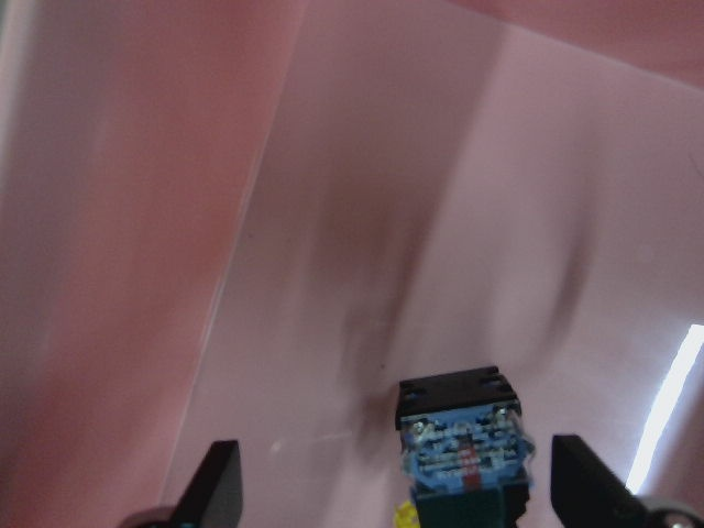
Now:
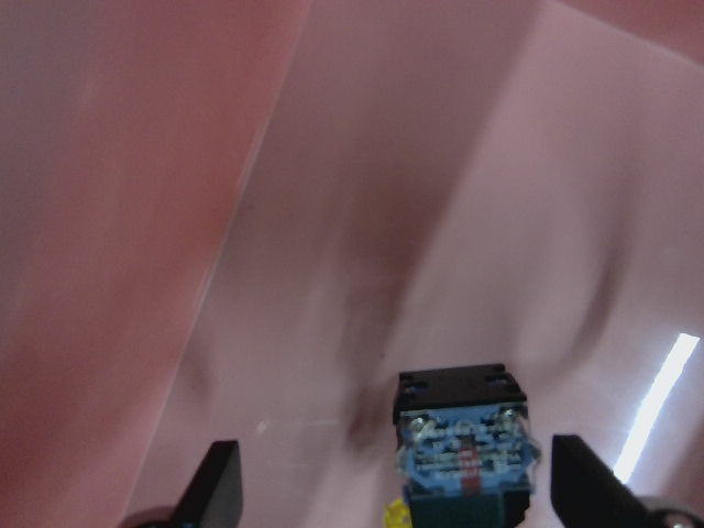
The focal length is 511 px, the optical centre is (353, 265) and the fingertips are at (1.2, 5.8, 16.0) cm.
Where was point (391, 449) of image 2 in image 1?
[396, 455]
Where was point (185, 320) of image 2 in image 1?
[196, 343]
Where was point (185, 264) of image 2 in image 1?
[193, 293]
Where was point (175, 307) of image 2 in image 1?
[186, 332]
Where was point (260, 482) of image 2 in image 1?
[277, 497]
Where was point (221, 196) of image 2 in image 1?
[223, 222]
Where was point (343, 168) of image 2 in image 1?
[335, 191]
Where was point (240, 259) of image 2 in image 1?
[244, 284]
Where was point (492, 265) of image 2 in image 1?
[478, 273]
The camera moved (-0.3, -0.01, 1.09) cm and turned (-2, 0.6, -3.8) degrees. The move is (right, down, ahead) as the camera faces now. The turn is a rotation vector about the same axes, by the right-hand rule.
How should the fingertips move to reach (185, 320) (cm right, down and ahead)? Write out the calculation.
Same point in image 1: (196, 343)
Lens distortion: small
Without the rotation = (196, 343) rotated by (2, -0.6, 3.8) degrees = (187, 314)
Disparity in y = 314 - 320 = -6 px, too small to triangulate
Estimated depth: about 15.7 cm
Right of the camera = (x - centre x) * depth / focal length = (185 - 353) * 15.7 / 511 = -5.2 cm
Down from the camera = (y - centre y) * depth / focal length = (320 - 265) * 15.7 / 511 = 1.7 cm
Offset = (right, down, depth) - fingertips = (-5.2, 1.7, 15.7) - (1.2, 5.8, 16.0) = (-6.4, -4.1, -0.3) cm
Is that point where the fingertips would close? no
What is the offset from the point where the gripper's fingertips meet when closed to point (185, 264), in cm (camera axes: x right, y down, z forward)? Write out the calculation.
Same point in image 1: (193, 293)
Lens distortion: small
Without the rotation = (193, 293) rotated by (2, -0.6, 3.8) degrees = (186, 264)
Disparity in x = 186 - 185 = 1 px, too small to triangulate
Estimated depth: about 14.5 cm
Right of the camera = (x - centre x) * depth / focal length = (185 - 353) * 14.5 / 511 = -4.8 cm
Down from the camera = (y - centre y) * depth / focal length = (264 - 265) * 14.5 / 511 = 0.0 cm
Offset = (right, down, depth) - fingertips = (-4.8, 0.0, 14.5) - (1.2, 5.8, 16.0) = (-6.0, -5.8, -1.5) cm
Is that point where the fingertips would close? no
